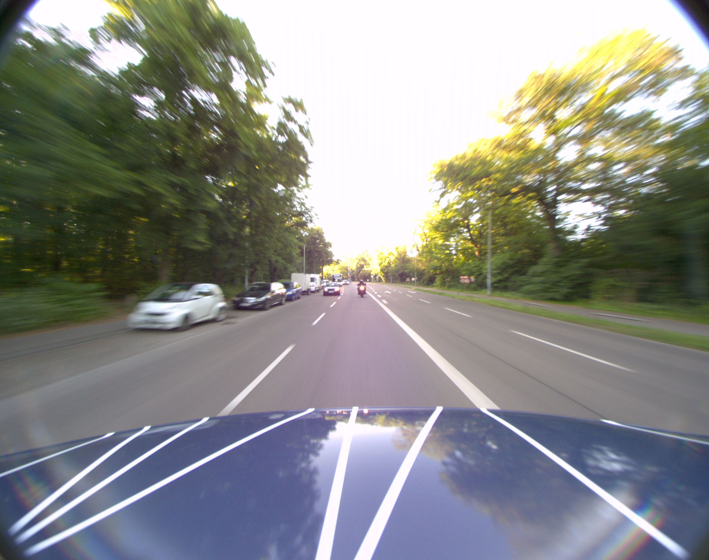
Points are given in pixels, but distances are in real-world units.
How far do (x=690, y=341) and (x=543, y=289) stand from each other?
1099 centimetres

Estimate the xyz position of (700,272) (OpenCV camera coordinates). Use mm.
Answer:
(12649, -372, 9137)

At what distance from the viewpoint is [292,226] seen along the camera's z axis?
2980cm

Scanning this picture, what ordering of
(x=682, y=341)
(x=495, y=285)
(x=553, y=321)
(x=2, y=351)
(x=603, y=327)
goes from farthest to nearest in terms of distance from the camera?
(x=495, y=285) > (x=553, y=321) > (x=603, y=327) > (x=682, y=341) > (x=2, y=351)

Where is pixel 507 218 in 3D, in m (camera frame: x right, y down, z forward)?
(14.94, -6.37, 24.57)

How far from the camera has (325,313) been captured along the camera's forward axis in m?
12.7

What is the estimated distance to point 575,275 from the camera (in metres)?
14.1

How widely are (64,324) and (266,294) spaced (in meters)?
7.50

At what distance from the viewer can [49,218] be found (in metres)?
11.9

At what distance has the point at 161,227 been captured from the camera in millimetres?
12122

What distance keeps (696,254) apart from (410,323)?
10269 millimetres

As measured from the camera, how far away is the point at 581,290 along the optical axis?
14.5m

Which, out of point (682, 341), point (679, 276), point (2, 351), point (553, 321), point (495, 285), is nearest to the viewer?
point (2, 351)

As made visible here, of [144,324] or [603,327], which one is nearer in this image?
[144,324]

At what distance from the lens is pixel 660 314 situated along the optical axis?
10482 mm

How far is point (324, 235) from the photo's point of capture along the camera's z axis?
6202 centimetres

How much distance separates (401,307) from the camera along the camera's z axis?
14917 mm

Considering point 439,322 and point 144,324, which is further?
point 439,322

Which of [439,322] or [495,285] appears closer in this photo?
[439,322]

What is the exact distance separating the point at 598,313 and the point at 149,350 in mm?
17828

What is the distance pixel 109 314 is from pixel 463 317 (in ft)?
47.6

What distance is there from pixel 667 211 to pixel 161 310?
57.9 feet

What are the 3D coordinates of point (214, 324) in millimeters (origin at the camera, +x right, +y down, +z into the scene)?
(-5403, 1590, 9530)
